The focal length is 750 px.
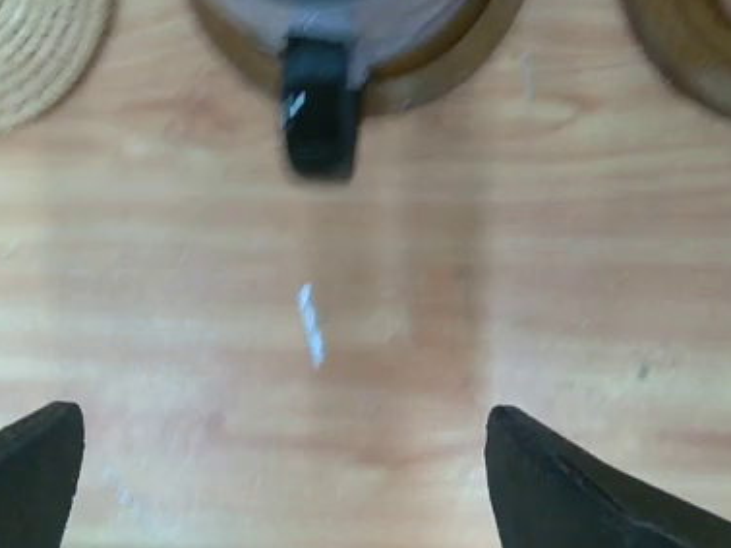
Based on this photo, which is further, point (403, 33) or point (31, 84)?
point (31, 84)

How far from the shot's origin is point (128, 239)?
0.816 feet

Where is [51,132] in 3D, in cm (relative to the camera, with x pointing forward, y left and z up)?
(24.8, 10.5, 4.7)

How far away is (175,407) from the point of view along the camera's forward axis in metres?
0.251

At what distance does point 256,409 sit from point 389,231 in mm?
74

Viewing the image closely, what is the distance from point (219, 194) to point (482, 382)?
106 mm

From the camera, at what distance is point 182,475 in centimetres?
25.2

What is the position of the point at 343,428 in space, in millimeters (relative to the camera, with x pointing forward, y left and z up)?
(249, 8, -52)

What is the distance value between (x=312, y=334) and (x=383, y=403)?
0.033m

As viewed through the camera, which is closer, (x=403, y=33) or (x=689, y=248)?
(x=403, y=33)

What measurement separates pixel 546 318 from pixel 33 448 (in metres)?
0.169

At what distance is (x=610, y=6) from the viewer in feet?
0.787

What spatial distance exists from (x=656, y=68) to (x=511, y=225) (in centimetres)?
6.3

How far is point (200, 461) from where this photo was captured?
0.827 feet

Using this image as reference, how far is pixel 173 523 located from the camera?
0.253m

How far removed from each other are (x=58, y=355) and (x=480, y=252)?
0.481 ft

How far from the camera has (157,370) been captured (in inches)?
9.87

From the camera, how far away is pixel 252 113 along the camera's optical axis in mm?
245

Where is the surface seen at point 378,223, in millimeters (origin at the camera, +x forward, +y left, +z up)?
(246, -4, 16)

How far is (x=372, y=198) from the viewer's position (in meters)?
0.245
